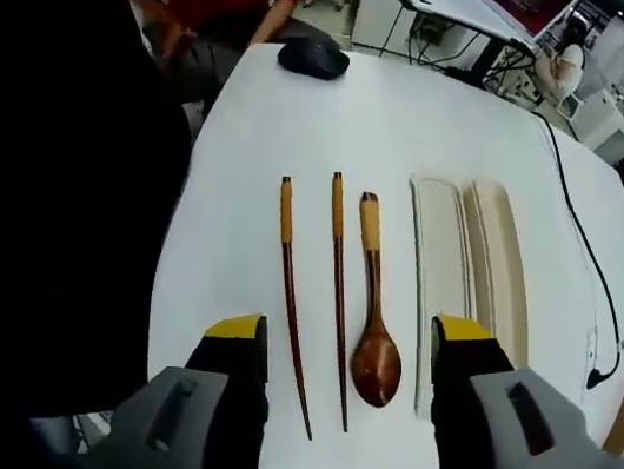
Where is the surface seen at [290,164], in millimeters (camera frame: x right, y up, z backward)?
(-22, 67, -235)

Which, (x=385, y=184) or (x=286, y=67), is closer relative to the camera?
(x=385, y=184)

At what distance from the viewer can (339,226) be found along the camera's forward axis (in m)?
0.214

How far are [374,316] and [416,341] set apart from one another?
0.154ft

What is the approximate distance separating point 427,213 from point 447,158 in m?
0.087

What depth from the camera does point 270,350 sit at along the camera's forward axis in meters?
0.182

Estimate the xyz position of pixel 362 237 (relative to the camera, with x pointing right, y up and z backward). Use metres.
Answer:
(0.044, -0.003, -0.215)

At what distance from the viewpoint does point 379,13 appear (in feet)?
3.911

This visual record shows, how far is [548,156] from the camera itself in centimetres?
28.3

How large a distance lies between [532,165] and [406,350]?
34.7 centimetres

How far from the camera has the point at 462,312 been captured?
196 millimetres

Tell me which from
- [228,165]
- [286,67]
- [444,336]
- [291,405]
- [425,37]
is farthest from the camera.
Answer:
[425,37]

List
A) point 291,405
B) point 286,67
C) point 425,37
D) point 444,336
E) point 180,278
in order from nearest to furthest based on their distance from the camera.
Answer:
point 444,336 < point 291,405 < point 180,278 < point 286,67 < point 425,37

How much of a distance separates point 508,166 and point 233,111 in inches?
14.54

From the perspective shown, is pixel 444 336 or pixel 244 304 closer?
pixel 444 336

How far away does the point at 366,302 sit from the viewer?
0.648ft

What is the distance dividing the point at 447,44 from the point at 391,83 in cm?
210.9

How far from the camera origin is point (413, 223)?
223mm

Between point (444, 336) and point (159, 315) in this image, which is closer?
point (444, 336)

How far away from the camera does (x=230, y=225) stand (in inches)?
8.34

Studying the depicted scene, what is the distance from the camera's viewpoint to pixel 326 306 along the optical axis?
7.68 inches

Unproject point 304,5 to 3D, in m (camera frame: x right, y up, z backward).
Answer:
(-0.172, 2.267, -1.714)

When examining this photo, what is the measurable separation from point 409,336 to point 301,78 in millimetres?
319
